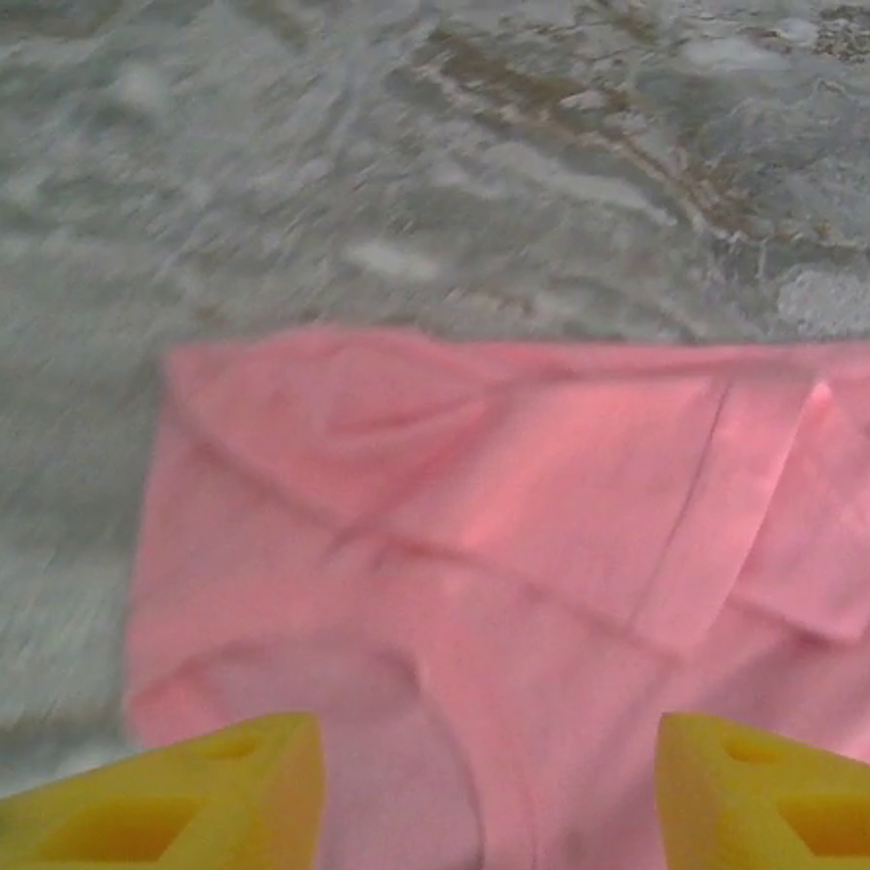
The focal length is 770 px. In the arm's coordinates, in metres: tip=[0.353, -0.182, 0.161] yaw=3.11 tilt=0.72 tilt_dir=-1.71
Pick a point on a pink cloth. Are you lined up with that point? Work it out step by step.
Pink cloth: pixel (491, 555)
Where the gripper would land if lowered vertically: (445, 712)
Gap right in the image ≈ 0.014 m
Gap up in the image ≈ 0.046 m
Image right, in the arm's axes = (cos(yaw), sin(yaw)) = (cos(3.11), sin(3.11)) = (-1.000, 0.032)
Image up, in the arm's axes = (-sin(yaw), cos(yaw)) = (-0.032, -1.000)
Move = gap right × image right + gap up × image up = 0.014 × (-1.000, 0.032) + 0.046 × (-0.032, -1.000) = (-0.015, -0.046) m
Goal = tip + move = (0.353, -0.182) + (-0.015, -0.046) = (0.338, -0.228) m
Length of the move = √((-0.015)² + (-0.046)²) = 0.048 m
Lined up (within 0.02 m)? 0.048 ≥ 0.02, so no
